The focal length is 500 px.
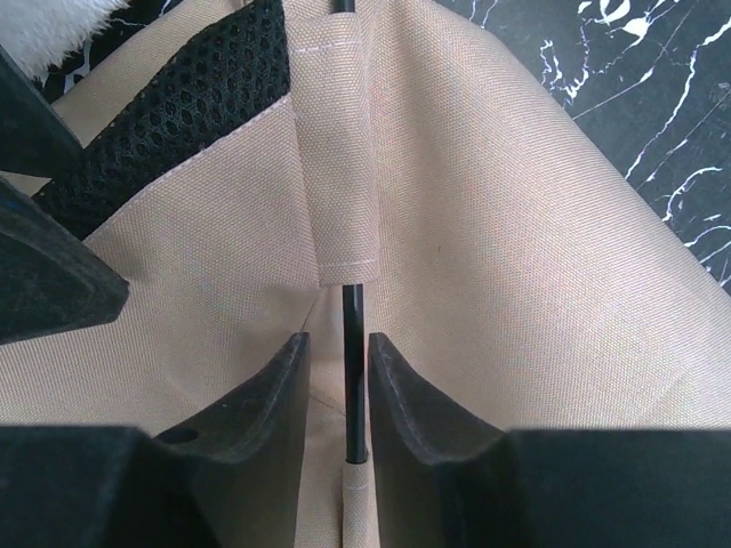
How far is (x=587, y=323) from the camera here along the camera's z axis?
6.20 inches

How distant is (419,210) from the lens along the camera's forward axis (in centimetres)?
16.3

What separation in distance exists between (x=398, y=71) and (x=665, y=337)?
0.117m

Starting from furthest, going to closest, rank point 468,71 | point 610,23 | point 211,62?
point 610,23 → point 468,71 → point 211,62

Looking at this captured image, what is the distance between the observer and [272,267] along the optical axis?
0.461 ft

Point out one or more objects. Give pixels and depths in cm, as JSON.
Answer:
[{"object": "black pole", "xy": [353, 343], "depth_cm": 14.3}, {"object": "canvas sleeve", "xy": [344, 171], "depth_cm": 13.2}]

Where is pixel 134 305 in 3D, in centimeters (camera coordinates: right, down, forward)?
(-6.7, 0.9, 13.9)

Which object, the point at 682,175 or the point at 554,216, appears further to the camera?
the point at 682,175

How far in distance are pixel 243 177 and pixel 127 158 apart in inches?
1.17

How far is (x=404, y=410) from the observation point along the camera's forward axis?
8.8 centimetres

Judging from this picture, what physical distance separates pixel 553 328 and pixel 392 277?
0.181 feet

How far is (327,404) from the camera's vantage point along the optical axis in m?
0.165

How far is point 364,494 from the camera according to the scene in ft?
0.501

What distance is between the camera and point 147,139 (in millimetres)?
123

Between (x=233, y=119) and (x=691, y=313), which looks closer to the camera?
(x=233, y=119)

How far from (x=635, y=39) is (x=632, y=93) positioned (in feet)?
0.069

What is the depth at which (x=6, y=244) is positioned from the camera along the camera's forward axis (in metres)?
0.087

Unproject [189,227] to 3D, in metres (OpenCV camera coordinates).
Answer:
(-0.048, -0.013, 0.133)
